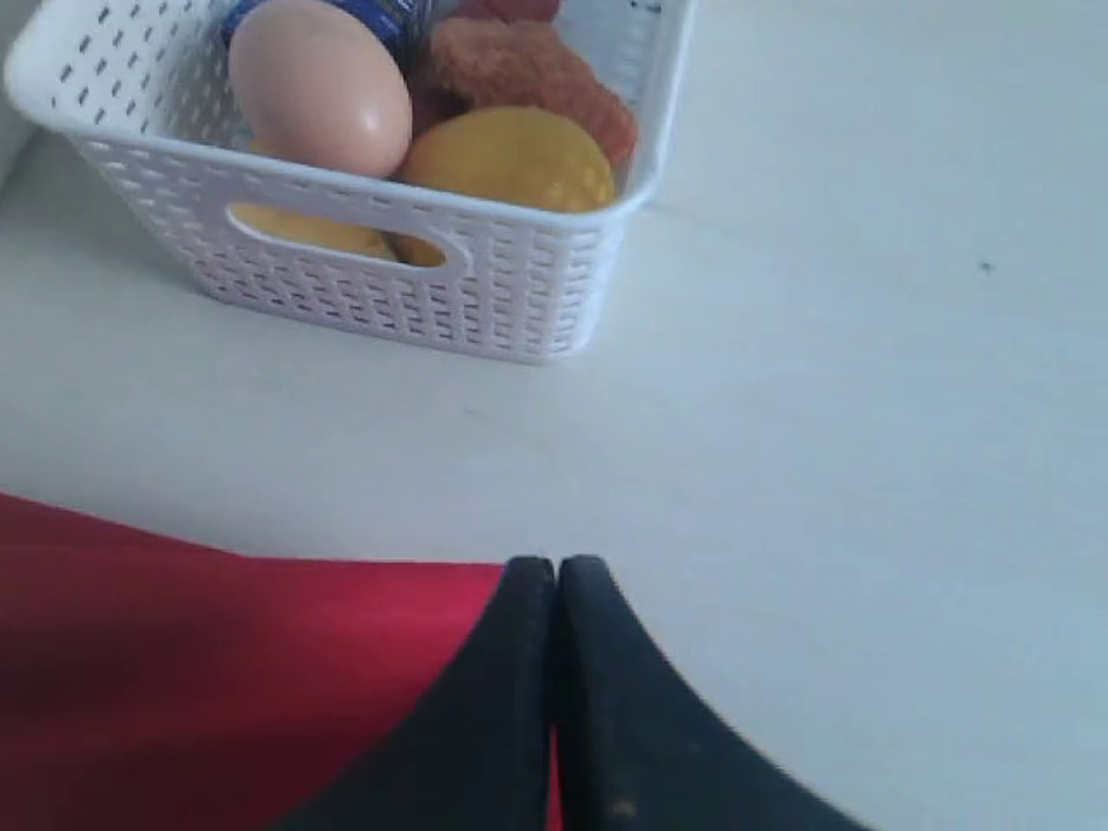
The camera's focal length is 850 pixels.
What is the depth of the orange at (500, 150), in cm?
23.7
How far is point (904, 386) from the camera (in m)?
0.262
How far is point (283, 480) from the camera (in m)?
0.248
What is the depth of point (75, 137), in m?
0.190
